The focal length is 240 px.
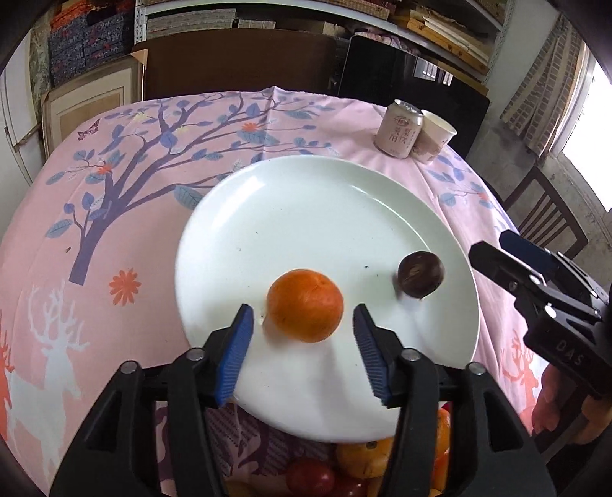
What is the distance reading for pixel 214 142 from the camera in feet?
0.940

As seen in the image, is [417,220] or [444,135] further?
[444,135]

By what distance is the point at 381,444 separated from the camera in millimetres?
100

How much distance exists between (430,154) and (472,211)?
125mm

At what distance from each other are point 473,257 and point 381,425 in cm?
11.8

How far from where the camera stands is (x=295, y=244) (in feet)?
0.665

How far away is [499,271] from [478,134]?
5.369 feet

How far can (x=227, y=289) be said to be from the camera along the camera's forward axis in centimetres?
16.5

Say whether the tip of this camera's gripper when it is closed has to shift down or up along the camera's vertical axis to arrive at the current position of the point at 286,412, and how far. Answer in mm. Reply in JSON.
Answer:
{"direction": "down", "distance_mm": 53}

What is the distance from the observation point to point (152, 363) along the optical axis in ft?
0.420

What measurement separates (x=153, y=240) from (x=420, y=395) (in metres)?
0.218

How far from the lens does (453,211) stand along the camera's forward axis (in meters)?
0.291

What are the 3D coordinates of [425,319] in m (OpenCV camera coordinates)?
(0.110, 0.060, 0.184)

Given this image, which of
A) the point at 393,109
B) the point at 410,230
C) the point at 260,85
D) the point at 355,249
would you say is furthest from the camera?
the point at 260,85

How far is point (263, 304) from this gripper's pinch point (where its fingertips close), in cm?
4.6

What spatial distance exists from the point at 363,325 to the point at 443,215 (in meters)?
0.262

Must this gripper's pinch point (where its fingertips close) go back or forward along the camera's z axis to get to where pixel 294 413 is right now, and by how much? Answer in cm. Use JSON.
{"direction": "back", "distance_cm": 2.1}

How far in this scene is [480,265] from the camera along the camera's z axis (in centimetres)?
11.5

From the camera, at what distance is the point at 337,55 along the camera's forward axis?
30.00 inches

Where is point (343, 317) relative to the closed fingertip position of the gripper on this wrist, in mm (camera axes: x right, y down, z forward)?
(31, 15, 41)

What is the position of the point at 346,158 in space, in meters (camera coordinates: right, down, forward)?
(0.063, -0.134, 0.315)

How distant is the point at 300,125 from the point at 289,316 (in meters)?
0.330

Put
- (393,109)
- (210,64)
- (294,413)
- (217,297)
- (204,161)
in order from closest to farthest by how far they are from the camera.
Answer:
(294,413), (217,297), (204,161), (393,109), (210,64)

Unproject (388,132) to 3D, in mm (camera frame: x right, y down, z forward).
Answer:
(138, -194, 329)

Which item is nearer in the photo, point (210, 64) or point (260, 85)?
point (210, 64)

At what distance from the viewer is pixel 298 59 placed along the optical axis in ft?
2.508

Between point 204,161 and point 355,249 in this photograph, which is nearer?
point 355,249
